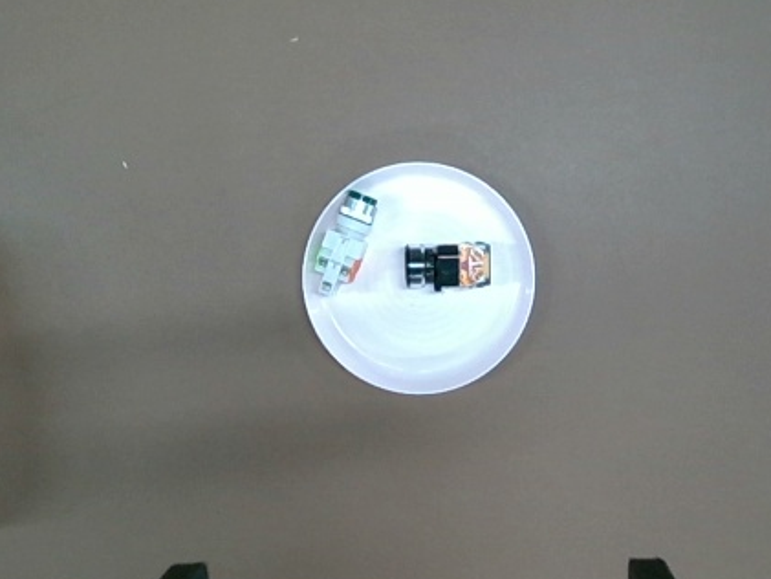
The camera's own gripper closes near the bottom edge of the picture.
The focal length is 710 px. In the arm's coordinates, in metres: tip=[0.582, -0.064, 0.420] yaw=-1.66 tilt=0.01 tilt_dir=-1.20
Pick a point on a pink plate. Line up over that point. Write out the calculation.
Pink plate: at (427, 354)
Spot straight below the gripper: (442, 332)
Gap right in the image ≈ -0.012 m
Gap up in the image ≈ -0.018 m
Image right, in the arm's axes = (cos(yaw), sin(yaw)) = (cos(-1.66), sin(-1.66)) = (-0.089, -0.996)
Image up, in the arm's axes = (-sin(yaw), cos(yaw)) = (0.996, -0.089)
Move = gap right × image right + gap up × image up = -0.012 × (-0.089, -0.996) + (-0.018) × (0.996, -0.089) = (-0.017, 0.014) m
Target = tip + move = (0.582, -0.064) + (-0.017, 0.014) = (0.565, -0.050) m
Length of the move = √((-0.017)² + 0.014²) = 0.022 m
Lined up already (within 0.02 m)? 0.022 ≥ 0.02, so no
